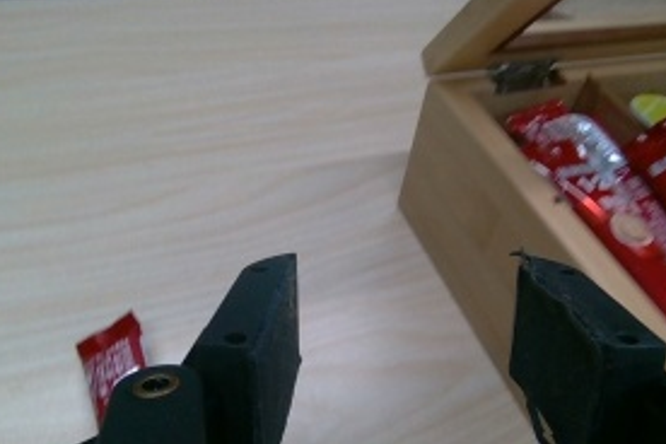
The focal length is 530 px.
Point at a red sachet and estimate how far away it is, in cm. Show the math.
Location: (109, 358)
Edge pixels: (86, 375), (146, 358)
Apparent size = √((146 - 86)² + (375 - 358)²) = 62 px
Actual size ≈ 2.3 cm
Distance = focal length × actual size / apparent size = 530 × 2.3 / 62 = 19.7 cm
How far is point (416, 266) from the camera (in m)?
0.252
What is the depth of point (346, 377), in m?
0.210
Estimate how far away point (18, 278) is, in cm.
21.8
